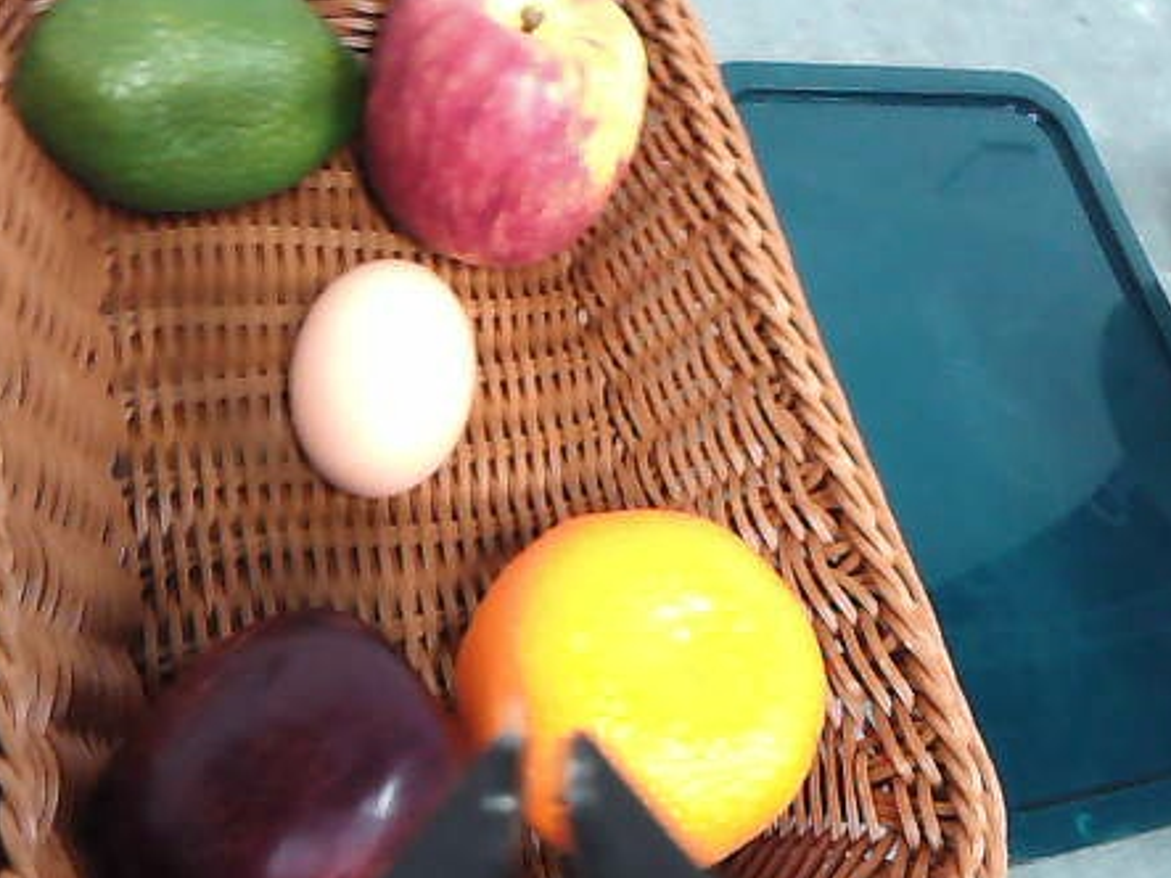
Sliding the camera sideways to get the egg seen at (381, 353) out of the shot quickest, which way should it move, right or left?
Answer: Right
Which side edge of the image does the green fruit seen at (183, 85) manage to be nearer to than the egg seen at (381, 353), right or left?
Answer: Left
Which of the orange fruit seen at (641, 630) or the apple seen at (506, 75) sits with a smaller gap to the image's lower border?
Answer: The orange fruit
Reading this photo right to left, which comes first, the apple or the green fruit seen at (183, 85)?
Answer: The apple
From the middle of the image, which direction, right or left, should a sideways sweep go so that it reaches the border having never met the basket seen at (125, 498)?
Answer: Right
